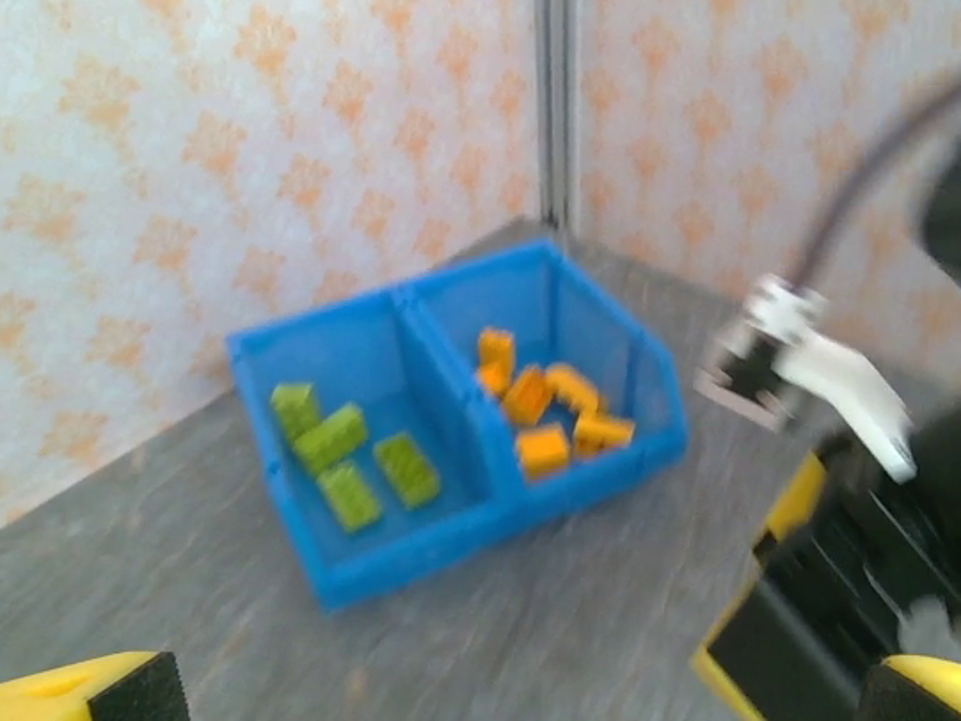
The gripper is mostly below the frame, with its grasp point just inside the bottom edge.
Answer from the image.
- How far laterally do the gripper fingers have to travel to be aligned with the bin at [420, 556]? Roughly is fine. Don't use digits.
- Left seven centimetres
- what is distance of the bin at [420, 556] to the camera
Roughly is fine. Don't use digits.
- Fifty centimetres
